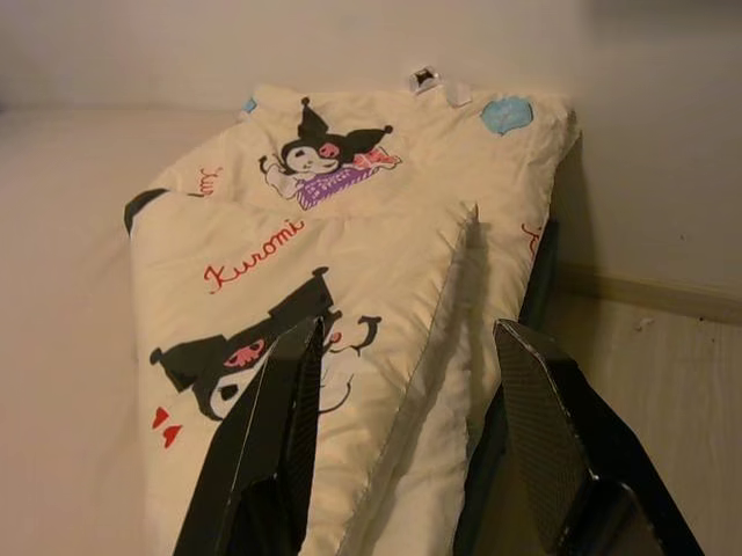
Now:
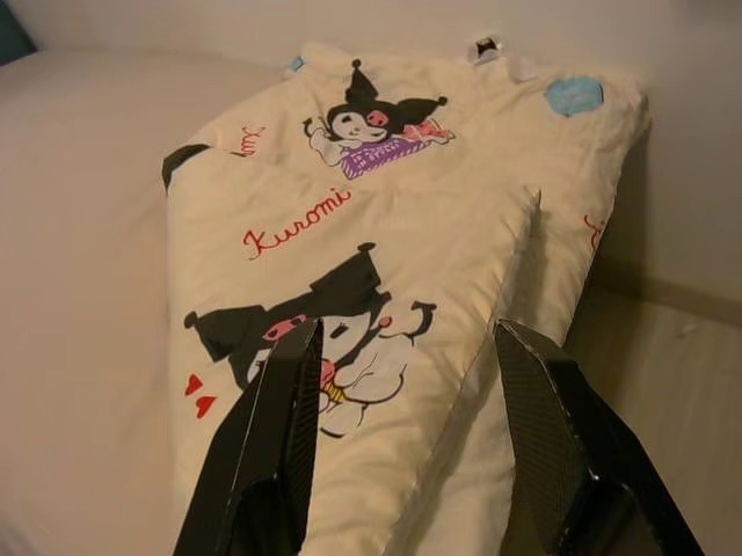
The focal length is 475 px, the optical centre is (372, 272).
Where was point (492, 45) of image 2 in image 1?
[429, 75]
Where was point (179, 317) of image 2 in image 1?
[145, 355]
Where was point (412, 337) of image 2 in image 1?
[358, 349]
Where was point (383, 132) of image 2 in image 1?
[334, 163]
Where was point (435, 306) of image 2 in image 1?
[380, 318]
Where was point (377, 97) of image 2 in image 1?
[327, 131]
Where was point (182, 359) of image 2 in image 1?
[149, 394]
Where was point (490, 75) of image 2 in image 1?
[430, 102]
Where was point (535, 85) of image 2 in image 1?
[471, 108]
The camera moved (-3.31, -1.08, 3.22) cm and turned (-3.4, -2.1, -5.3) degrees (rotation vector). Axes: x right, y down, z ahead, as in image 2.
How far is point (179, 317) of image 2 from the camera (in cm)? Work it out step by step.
Match in image 1: (145, 355)
Lens distortion: small
Without the rotation = (145, 355) rotated by (3.4, 2.1, 5.3) degrees = (162, 305)
Parallax in x = 162 - 179 = -17 px
Pixels from centre = 162 - 372 = -210 px
Depth = (focal length · move right - pixels from centre · move ahead) / parallax = (475 · (-3.31) - (-210) · 3.22) / (-17) = (-1572.25 - (-676.2)) / (-17) = -896.05 / (-17) = 52.7 cm
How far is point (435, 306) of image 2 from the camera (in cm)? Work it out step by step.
Match in image 1: (380, 318)
Lens distortion: small
Without the rotation = (380, 318) rotated by (3.4, 2.1, 5.3) degrees = (394, 291)
Parallax in x = 394 - 435 = -41 px
Pixels from centre = 394 - 372 = 22 px
Depth = (focal length · move right - pixels from centre · move ahead) / parallax = (475 · (-3.31) - 22 · 3.22) / (-41) = (-1572.25 - 70.84) / (-41) = -1643.09 / (-41) = 40.1 cm
